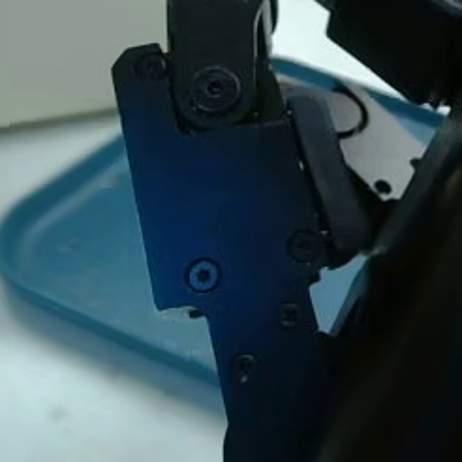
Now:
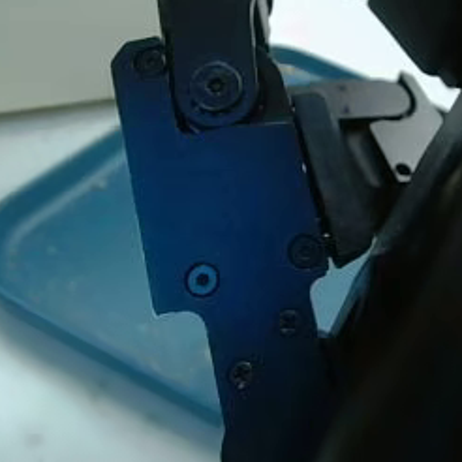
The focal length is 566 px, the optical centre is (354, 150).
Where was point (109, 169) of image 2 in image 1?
[114, 171]
